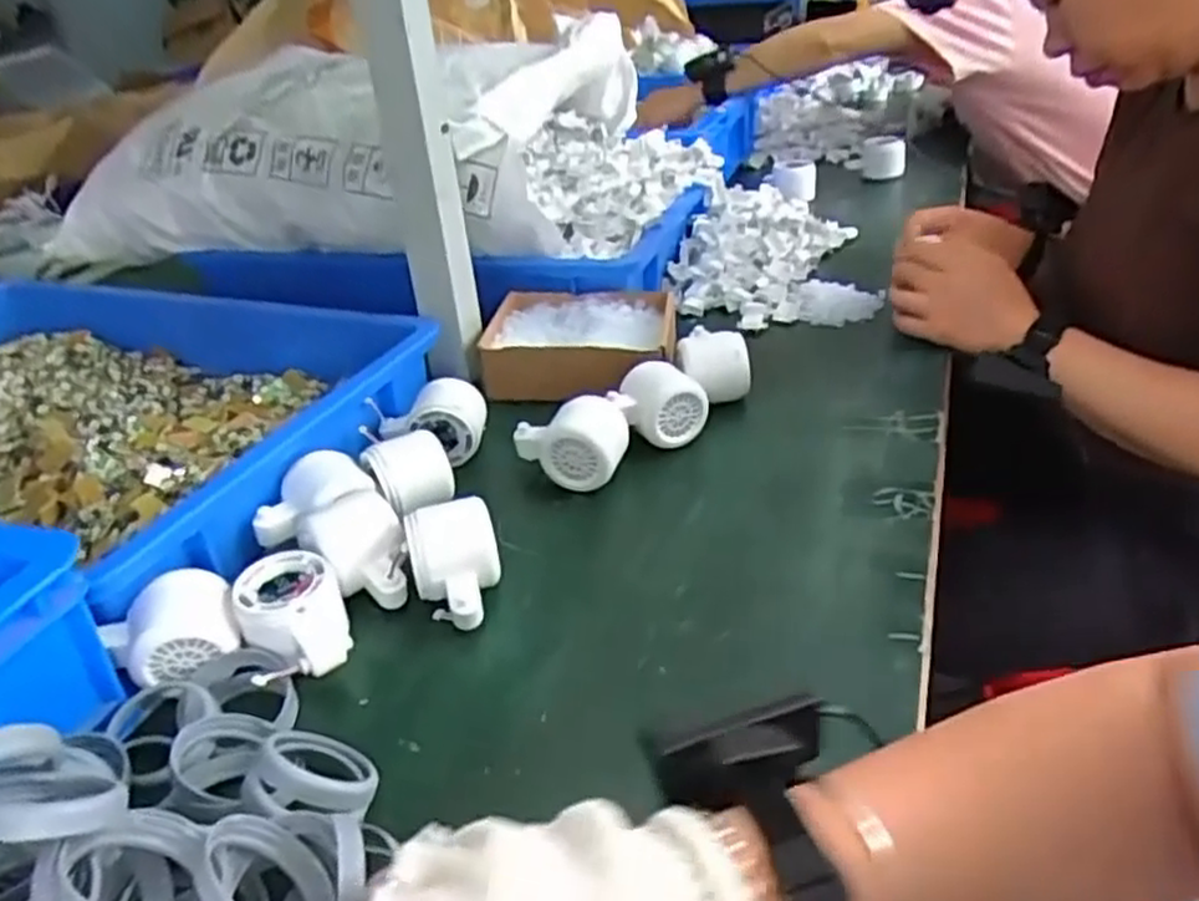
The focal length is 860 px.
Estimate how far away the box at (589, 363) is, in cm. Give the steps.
Opposite edges: (476, 347), (675, 347)
Physical size ~ 18.5 cm
Apparent size = 675 - 476 = 199 px
Distance = focal length * physical size / apparent size = 860 * 18.5 / 199 = 79.9 cm
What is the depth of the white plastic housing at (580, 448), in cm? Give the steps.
Opposite edges: (513, 439), (629, 439)
Physical size ~ 8.8 cm
Apparent size = 629 - 513 = 116 px
Distance = focal length * physical size / apparent size = 860 * 8.8 / 116 = 65.2 cm
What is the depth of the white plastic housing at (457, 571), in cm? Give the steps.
Opposite edges: (441, 503), (471, 630)
Physical size ~ 8.1 cm
Apparent size = sqrt((471 - 441)**2 + (630 - 503)**2) = 130 px
Distance = focal length * physical size / apparent size = 860 * 8.1 / 130 = 53.6 cm
